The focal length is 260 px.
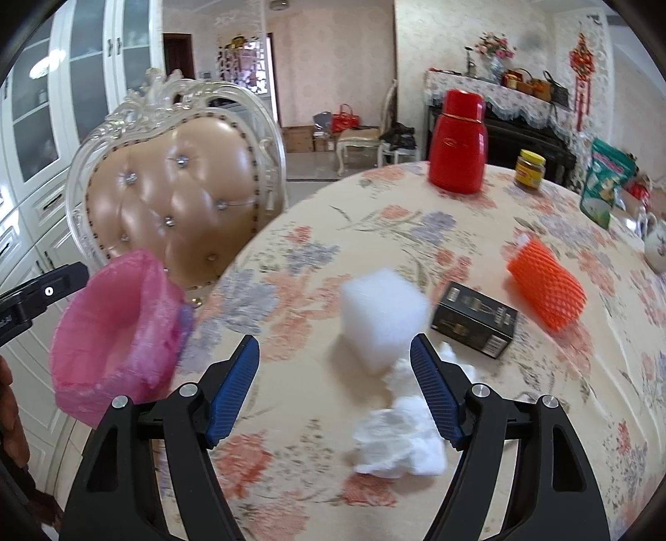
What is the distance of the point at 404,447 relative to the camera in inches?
5.25

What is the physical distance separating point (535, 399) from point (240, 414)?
0.28m

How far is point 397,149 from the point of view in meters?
2.07

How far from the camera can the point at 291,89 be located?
318.9 centimetres

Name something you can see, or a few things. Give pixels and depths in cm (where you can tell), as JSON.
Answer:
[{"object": "orange foam net", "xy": [545, 287]}, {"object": "floral-clothed counter", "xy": [479, 233], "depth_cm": 38.6}, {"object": "black box", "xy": [475, 321], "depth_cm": 20.9}, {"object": "white foam block", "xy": [383, 316], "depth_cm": 18.8}]

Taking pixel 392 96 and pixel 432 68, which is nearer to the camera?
pixel 432 68

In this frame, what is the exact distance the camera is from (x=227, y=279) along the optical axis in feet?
1.06

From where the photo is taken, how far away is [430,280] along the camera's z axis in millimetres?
306

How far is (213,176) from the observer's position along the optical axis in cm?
44.9

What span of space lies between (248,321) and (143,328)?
4.68 inches

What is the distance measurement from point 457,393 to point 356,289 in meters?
0.14

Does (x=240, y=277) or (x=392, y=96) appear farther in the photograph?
(x=392, y=96)

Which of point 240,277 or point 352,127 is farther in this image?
point 352,127

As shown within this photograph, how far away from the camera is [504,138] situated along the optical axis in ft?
5.35

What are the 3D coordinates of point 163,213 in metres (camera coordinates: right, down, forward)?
(-0.353, -0.128, 0.433)

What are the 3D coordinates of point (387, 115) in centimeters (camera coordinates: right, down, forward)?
(55.7, -168.6, 229.6)

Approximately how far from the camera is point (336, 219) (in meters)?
0.43

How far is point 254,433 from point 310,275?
0.655 feet
